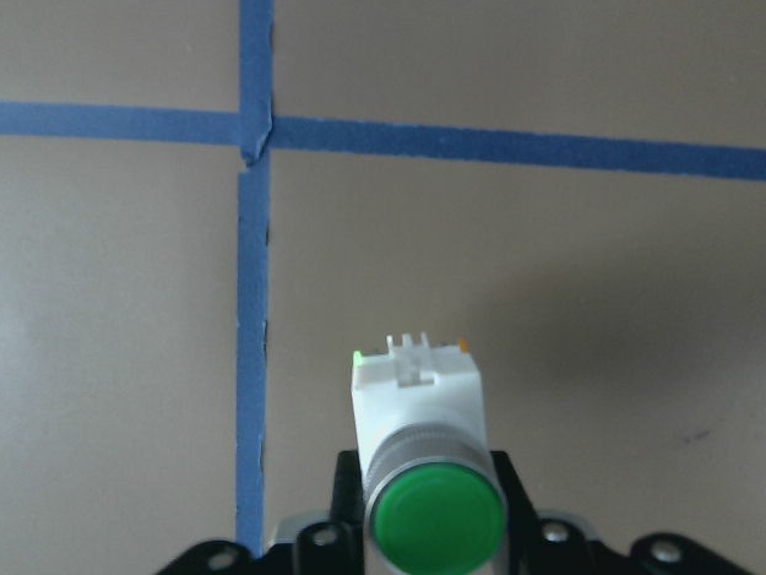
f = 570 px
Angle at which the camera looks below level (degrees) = 78
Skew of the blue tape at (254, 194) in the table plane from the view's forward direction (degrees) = 2
